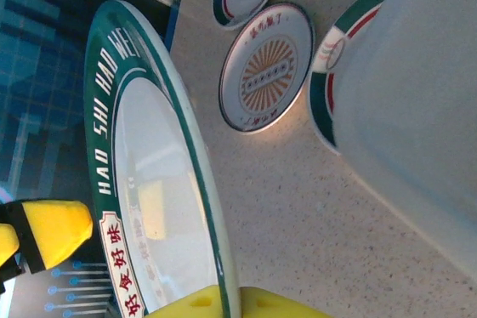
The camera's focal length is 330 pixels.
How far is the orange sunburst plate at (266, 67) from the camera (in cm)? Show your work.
Real span: about 17.6 cm
Edge pixels: (239, 131), (292, 3)
Span in the image = sqrt((292 - 239)^2 + (131 - 3)^2) = 139 px
Distance = focal length * real span / span in the image = 330 * 17.6 / 139 = 41.8 cm
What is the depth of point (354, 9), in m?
0.348
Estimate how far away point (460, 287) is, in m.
0.252
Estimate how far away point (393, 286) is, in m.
0.290
